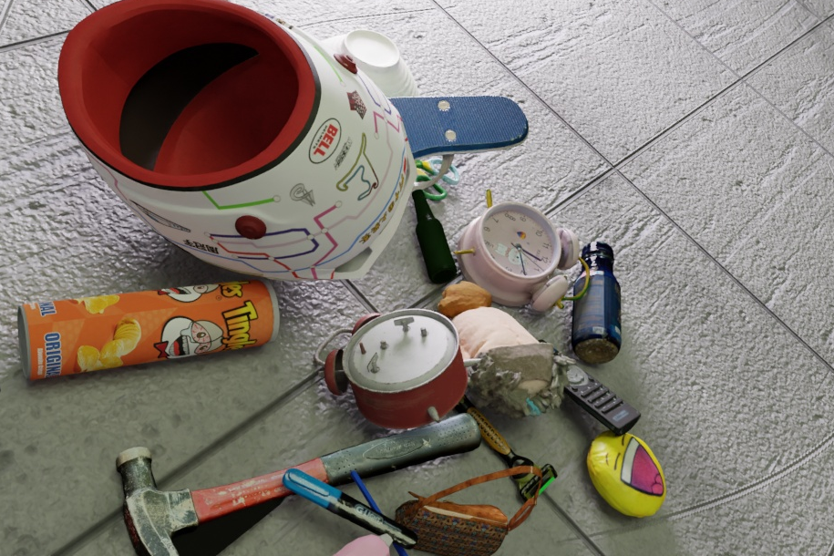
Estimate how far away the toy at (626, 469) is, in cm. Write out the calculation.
Edge pixels: (627, 433), (627, 516)
Actual span across the line of sight ≈ 8.5 cm
Apparent span = 516 - 433 = 83 px
Focal length ≈ 840 px
Distance from the camera = focal length · actual span / apparent span = 840 · 8.5 / 83 = 86.0 cm
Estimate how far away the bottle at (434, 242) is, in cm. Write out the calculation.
Edge pixels: (418, 189), (445, 283)
Actual span across the line of sight ≈ 11.3 cm
Apparent span = √((445 - 418)² + (283 - 189)²) = 98 px
Distance from the camera = focal length · actual span / apparent span = 840 · 11.3 / 98 = 96.9 cm
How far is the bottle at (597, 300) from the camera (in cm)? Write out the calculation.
Edge pixels: (596, 241), (596, 365)
Actual span across the line of sight ≈ 14.6 cm
Apparent span = 365 - 241 = 124 px
Distance from the camera = focal length · actual span / apparent span = 840 · 14.6 / 124 = 98.9 cm
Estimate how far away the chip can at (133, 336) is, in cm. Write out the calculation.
Edge pixels: (19, 343), (278, 307)
Actual span across the line of sight ≈ 23.1 cm
Apparent span = √((278 - 19)² + (343 - 307)²) = 261 px
Distance from the camera = focal length · actual span / apparent span = 840 · 23.1 / 261 = 74.3 cm
